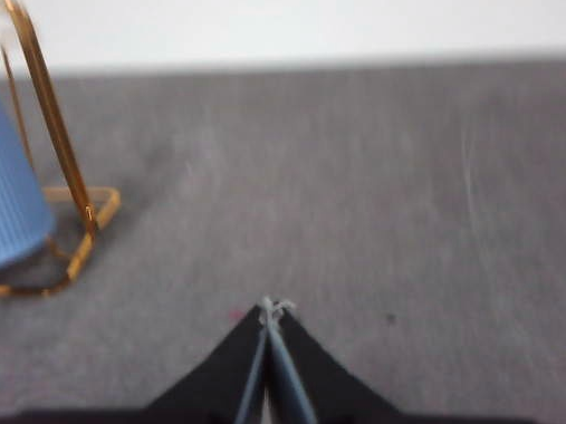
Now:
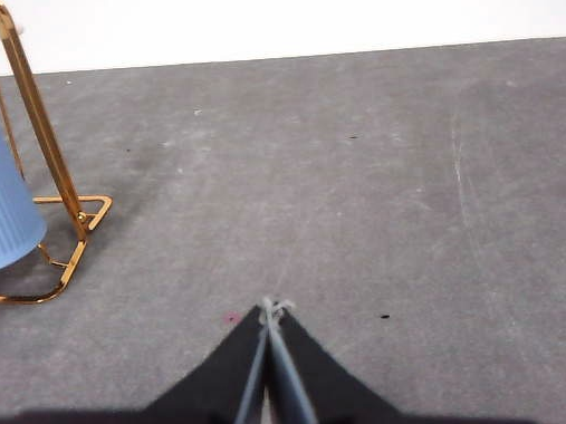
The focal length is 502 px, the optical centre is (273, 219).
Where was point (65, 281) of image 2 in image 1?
[71, 274]
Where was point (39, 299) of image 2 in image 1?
[45, 291]
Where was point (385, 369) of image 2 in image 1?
[390, 370]
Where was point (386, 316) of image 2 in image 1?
[392, 317]
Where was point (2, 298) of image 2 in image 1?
[8, 289]
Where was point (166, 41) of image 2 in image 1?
[180, 45]
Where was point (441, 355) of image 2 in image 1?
[446, 357]
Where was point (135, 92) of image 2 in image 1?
[147, 93]
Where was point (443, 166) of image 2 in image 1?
[453, 173]
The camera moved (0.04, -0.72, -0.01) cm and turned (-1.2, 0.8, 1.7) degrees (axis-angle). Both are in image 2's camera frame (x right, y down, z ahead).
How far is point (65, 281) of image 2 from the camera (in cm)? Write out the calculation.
Same point in image 1: (71, 274)
Lens distortion: small
With the camera's turn undone = (71, 274) rotated by (1.2, -0.8, -1.7) degrees = (65, 270)
Parallax in y = 270 - 281 = -11 px
Pixels from centre = 270 - 219 = 51 px
Depth = (focal length * move down - pixels from centre * move ahead) / parallax = (502 * (-0.72) - 51 * (-0.01)) / (-11) = (-361.44 - (-0.51)) / (-11) = -360.93 / (-11) = 32.8 cm
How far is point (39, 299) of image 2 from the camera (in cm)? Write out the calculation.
Same point in image 1: (45, 291)
Lens distortion: small
With the camera's turn undone = (45, 291) rotated by (1.2, -0.8, -1.7) degrees = (39, 288)
Parallax in y = 288 - 299 = -11 px
Pixels from centre = 288 - 219 = 69 px
Depth = (focal length * move down - pixels from centre * move ahead) / parallax = (502 * (-0.72) - 69 * (-0.01)) / (-11) = (-361.44 - (-0.69)) / (-11) = -360.75 / (-11) = 32.8 cm
